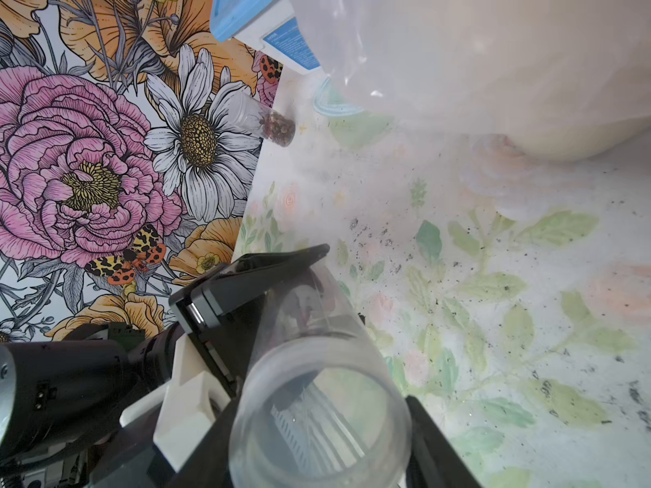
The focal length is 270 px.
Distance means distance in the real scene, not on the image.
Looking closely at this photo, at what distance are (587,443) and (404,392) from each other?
0.160m

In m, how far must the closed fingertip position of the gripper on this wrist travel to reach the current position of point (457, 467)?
0.044

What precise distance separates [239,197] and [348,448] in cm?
67.8

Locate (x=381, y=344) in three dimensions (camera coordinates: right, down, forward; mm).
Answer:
(72, 123, 356)

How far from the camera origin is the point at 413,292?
333 millimetres

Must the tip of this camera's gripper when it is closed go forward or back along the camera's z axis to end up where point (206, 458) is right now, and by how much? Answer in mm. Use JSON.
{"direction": "back", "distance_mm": 28}

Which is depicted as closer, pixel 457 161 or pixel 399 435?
pixel 399 435

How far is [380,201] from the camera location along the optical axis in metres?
0.385

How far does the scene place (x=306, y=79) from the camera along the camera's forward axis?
551 mm

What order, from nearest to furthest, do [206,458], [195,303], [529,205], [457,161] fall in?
[206,458] < [195,303] < [529,205] < [457,161]

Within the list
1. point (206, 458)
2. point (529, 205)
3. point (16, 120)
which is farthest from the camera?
point (16, 120)

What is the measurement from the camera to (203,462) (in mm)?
64

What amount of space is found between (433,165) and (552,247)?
146mm

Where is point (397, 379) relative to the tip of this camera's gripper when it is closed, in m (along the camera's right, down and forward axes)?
(0.090, 0.102, 0.241)

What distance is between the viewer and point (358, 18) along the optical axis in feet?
0.305

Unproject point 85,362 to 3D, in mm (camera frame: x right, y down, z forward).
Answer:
(-149, 68, 163)

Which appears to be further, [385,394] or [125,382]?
[125,382]

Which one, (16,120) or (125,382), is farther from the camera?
(16,120)

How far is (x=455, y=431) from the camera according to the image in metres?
0.279

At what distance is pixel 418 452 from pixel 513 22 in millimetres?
115

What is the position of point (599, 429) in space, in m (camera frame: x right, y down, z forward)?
(0.211, 0.133, 0.210)

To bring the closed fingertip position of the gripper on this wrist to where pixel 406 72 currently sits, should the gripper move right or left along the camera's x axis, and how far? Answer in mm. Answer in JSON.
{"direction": "right", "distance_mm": 31}

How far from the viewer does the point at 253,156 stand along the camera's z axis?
68.3 centimetres

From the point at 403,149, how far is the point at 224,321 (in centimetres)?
30.7

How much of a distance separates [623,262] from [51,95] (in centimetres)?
76.3

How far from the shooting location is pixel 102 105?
494 millimetres

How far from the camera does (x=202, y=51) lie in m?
0.562
